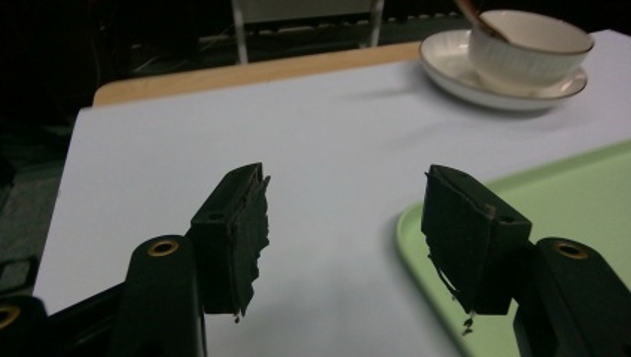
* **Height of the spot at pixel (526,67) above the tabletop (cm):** 5
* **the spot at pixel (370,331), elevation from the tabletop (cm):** 0
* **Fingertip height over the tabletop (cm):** 10
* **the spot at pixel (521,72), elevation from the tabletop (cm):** 5
